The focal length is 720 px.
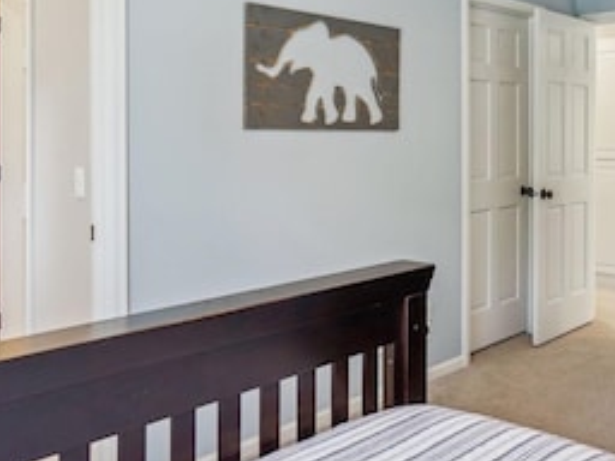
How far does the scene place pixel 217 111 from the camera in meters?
2.81

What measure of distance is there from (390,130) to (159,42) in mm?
1263

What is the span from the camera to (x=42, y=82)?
3248mm

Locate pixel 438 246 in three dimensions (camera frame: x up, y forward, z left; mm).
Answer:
(-79, 3780, -713)

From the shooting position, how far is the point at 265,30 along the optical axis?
2.90 m

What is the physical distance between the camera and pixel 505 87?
4229mm

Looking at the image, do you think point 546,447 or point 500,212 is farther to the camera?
point 500,212

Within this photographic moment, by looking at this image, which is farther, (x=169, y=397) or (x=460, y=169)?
(x=460, y=169)

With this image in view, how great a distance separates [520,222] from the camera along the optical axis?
4443 mm

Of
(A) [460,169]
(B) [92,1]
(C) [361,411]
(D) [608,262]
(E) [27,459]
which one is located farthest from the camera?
(D) [608,262]

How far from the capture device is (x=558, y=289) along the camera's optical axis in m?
4.47

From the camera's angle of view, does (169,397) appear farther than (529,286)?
No

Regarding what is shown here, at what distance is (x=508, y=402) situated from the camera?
3462 mm

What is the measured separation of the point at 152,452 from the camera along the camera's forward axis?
2.81 m

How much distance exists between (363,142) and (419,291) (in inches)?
65.9

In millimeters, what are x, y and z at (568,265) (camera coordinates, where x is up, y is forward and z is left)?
(-232, 4533, -1724)

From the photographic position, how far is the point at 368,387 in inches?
68.8

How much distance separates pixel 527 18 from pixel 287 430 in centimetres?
287

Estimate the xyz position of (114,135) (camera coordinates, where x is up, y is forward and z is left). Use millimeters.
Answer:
(335, 2579, 638)

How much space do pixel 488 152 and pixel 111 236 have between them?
2347 mm

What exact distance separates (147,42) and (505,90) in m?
2.42

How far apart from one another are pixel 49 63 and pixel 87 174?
549mm

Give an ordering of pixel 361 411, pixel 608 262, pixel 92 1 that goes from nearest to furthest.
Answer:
pixel 361 411 → pixel 92 1 → pixel 608 262
